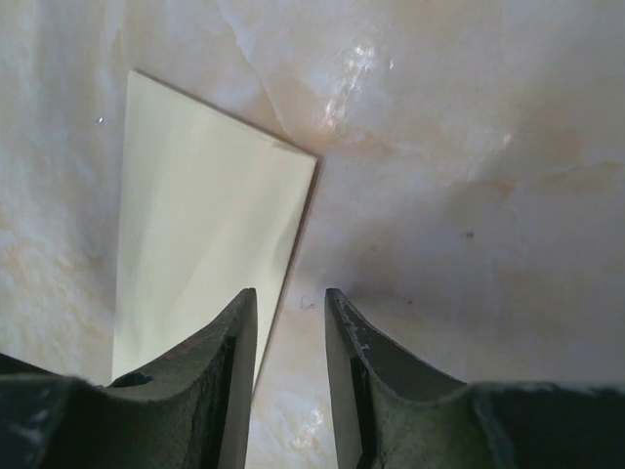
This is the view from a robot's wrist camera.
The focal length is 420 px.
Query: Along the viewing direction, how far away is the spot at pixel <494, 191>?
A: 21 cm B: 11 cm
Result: B: 11 cm
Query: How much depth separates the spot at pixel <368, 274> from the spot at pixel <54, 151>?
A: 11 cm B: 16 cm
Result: A: 11 cm
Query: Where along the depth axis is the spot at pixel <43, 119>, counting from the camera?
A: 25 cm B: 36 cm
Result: A: 25 cm
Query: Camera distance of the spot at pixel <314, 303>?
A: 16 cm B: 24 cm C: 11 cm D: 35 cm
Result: A: 16 cm
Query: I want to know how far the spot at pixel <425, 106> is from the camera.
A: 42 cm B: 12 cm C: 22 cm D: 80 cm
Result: B: 12 cm
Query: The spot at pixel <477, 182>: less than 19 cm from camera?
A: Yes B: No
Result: A: Yes
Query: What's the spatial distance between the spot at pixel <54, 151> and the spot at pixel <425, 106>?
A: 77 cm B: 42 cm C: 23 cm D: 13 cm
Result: C: 23 cm
